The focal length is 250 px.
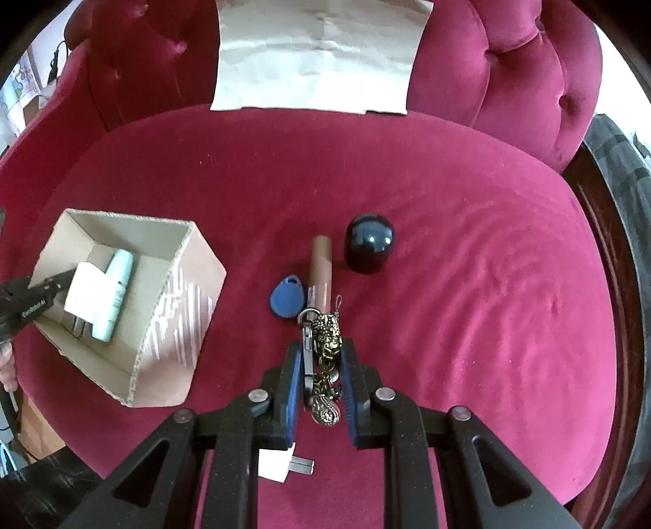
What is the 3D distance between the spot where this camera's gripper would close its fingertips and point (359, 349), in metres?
0.060

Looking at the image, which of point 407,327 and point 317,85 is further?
point 317,85

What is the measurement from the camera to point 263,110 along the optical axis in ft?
1.002

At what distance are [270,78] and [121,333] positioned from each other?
40.1 cm

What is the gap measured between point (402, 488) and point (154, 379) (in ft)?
0.462

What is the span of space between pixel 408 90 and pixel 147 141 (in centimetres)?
43.8

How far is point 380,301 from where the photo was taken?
195 millimetres

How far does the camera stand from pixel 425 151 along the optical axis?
0.266m

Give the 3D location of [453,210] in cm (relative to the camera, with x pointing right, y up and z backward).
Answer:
(13.9, 7.5, -22.9)

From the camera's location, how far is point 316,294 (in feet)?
0.595

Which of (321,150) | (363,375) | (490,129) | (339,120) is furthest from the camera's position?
(490,129)

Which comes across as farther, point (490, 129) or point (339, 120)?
point (490, 129)

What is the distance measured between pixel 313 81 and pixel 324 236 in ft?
0.916

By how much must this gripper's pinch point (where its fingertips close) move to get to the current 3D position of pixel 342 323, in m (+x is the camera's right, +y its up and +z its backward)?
(0.015, 0.005, -0.059)

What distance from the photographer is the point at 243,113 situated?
304 mm

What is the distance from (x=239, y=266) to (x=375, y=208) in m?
0.137

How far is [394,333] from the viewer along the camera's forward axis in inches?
7.29

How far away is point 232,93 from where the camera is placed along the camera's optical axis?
11.95 inches

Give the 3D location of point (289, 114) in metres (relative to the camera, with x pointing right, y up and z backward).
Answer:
(-0.046, 0.239, -0.297)

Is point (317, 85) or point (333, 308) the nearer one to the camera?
point (333, 308)

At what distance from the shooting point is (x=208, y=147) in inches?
10.68

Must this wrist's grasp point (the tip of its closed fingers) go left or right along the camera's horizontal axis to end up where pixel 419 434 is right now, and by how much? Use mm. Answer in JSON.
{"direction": "right", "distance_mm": 26}

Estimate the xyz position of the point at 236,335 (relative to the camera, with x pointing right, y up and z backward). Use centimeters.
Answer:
(-6.6, -4.2, -18.4)

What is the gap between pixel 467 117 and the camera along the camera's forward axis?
310mm

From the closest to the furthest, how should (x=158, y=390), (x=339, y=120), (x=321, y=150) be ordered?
(x=158, y=390) < (x=321, y=150) < (x=339, y=120)

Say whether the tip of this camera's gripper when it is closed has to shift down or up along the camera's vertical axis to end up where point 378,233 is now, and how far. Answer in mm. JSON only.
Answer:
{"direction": "up", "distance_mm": 71}

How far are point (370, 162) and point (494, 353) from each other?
0.767 ft
